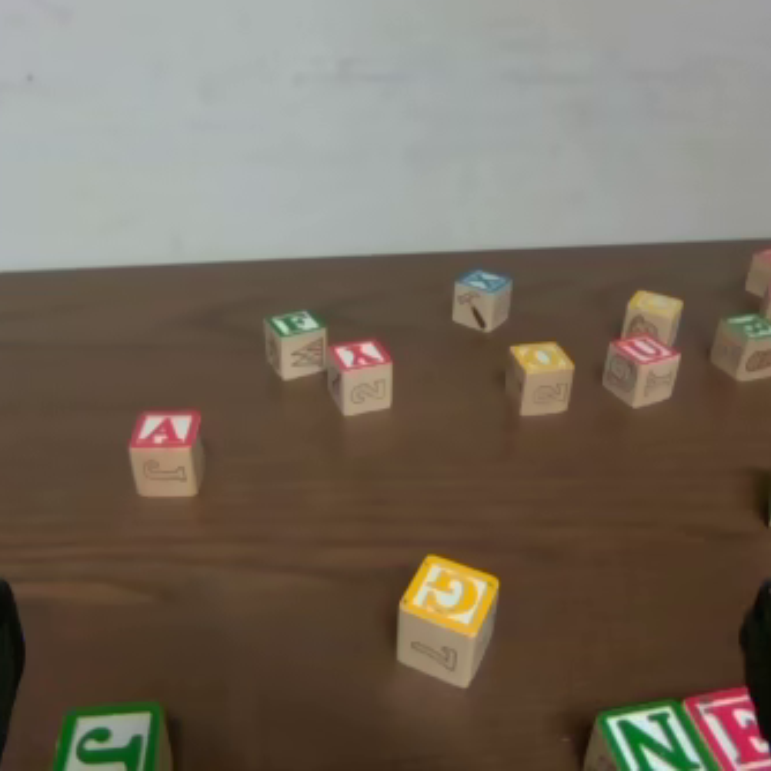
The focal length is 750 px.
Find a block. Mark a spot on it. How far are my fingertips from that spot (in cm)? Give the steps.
Where the fingertips would meet: at (368, 622), depth: about 9.5 cm
Block: at (446, 610), depth: about 27.2 cm
Ahead = object depth - fingertip depth = 27.2 - 9.5 = 17.7 cm
Right of the fingertips: about 2.7 cm
Down from the fingertips: about 5.9 cm
Straight-line distance = sqrt(ahead^2 + right^2 + down^2) = sqrt(17.7^2 + 2.7^2 + 5.9^2) = 18.9 cm
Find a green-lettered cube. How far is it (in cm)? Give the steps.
Position in the image: (111, 739)
Edges: (61, 736), (165, 736)
Apparent size = 165 - 61 = 104 px
Real size: about 3.2 cm
Depth = focal length * real size / apparent size = 750 * 3.2 / 104 = 23.1 cm
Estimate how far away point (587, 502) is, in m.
0.368
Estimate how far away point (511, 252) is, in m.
0.636
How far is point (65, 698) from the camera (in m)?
0.273
